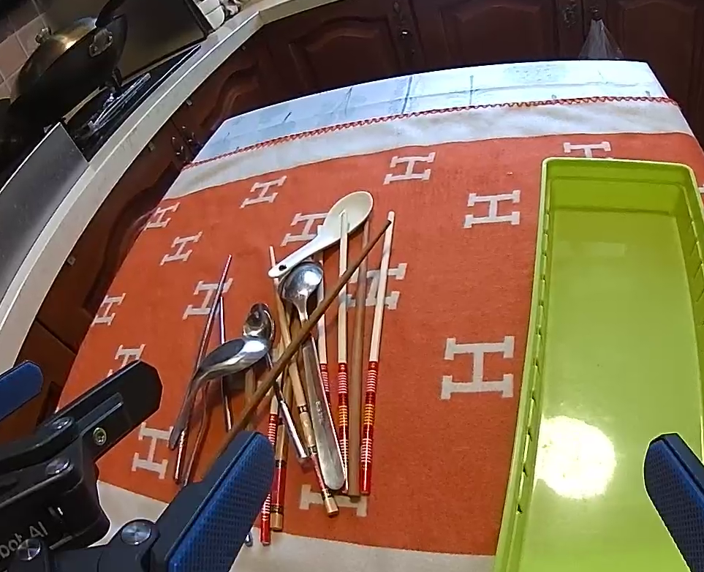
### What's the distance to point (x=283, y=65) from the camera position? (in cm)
Somewhere near 103.8 cm.

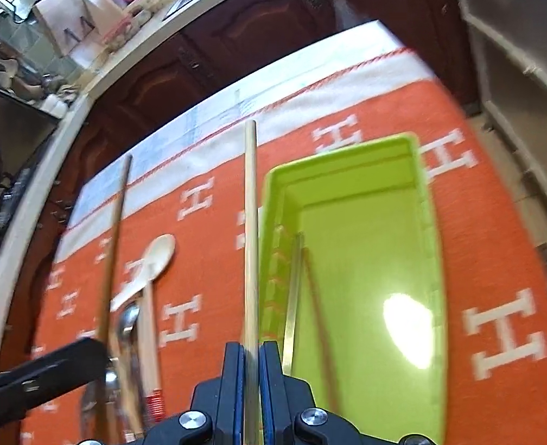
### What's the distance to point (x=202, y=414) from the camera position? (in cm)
Somewhere near 7.3 cm.

